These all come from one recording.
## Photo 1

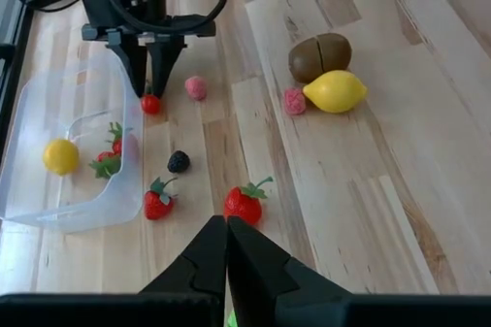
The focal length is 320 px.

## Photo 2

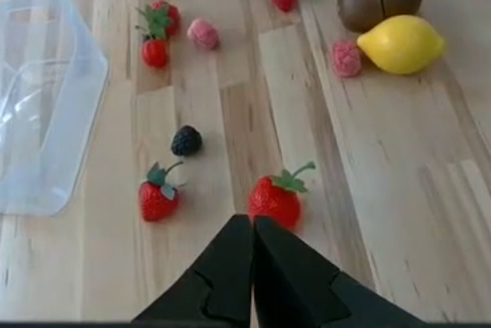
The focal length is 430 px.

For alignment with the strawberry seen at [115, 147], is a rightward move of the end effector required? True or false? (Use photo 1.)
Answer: False.
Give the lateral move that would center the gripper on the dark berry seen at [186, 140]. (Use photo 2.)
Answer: My estimate is 0.037 m left.
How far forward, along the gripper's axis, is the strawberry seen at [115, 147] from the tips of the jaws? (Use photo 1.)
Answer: That'd be 0.291 m.
